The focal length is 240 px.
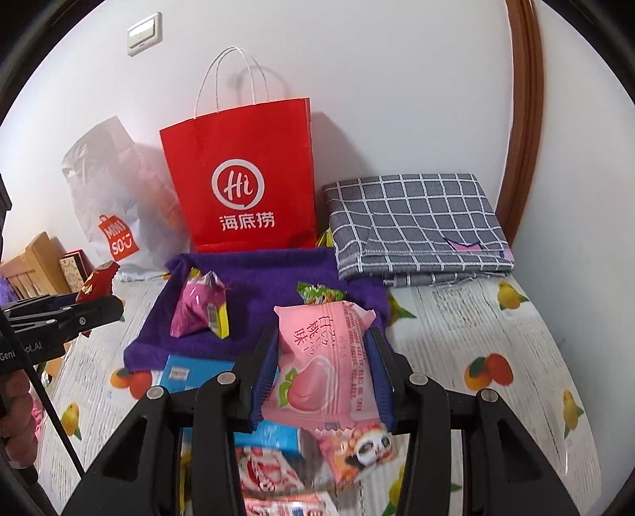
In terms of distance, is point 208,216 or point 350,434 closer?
point 350,434

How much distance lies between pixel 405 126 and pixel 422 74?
4.61 inches

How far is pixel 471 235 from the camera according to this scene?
39.3 centimetres

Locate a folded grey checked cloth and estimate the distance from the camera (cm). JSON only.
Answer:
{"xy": [417, 226], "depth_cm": 39.7}

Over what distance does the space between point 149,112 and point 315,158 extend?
372 mm

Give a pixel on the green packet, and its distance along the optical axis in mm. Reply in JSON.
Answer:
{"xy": [320, 294], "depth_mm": 312}

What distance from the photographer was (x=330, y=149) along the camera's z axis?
423 millimetres

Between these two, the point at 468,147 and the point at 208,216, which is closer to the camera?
the point at 208,216

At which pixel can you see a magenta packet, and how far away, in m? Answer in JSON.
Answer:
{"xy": [199, 310], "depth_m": 0.282}

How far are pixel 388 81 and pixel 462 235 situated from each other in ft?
1.034

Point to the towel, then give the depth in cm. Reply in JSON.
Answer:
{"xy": [258, 278], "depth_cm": 39.5}

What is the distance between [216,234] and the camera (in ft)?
1.292

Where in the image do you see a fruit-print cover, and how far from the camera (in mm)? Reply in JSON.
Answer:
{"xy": [496, 357], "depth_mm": 254}

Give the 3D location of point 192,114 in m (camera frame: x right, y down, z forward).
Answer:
(-0.248, -0.296, 0.350)

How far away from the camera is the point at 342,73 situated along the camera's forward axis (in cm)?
32.6

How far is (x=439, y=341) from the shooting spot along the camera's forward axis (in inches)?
11.37

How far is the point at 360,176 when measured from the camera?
460 mm

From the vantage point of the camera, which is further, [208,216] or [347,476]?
[208,216]

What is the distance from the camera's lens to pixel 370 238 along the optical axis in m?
0.360

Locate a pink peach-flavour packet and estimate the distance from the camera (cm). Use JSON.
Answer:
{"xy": [324, 369], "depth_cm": 9.1}

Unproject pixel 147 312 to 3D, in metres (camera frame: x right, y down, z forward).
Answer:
(-0.306, 0.075, 0.345)

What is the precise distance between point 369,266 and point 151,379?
34.3 cm

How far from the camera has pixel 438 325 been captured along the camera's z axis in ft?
1.014
